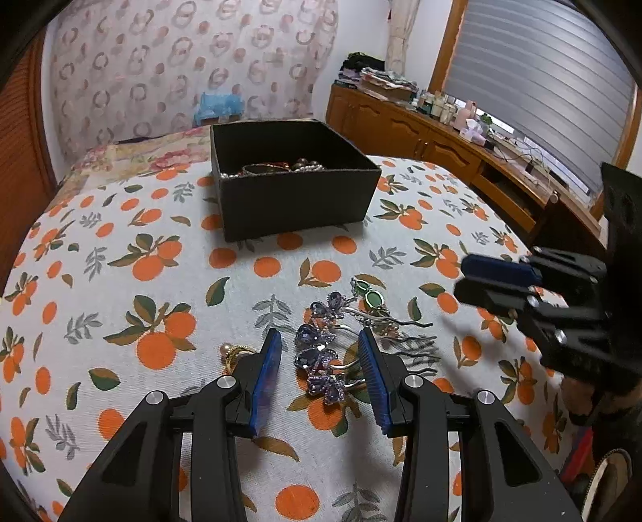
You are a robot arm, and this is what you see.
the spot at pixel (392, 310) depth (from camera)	17.0 cm
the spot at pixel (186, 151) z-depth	88.5 cm
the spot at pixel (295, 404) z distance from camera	11.8 cm
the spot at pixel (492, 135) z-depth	113.8 cm
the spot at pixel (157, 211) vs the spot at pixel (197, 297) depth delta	4.4 cm
